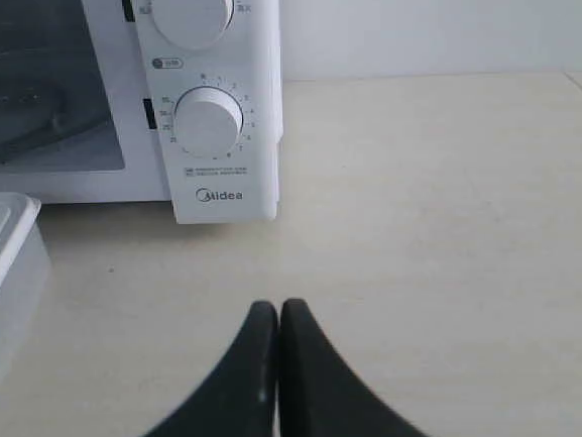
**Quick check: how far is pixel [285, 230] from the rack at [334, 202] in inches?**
rack not visible

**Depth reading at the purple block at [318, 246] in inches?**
not in this picture

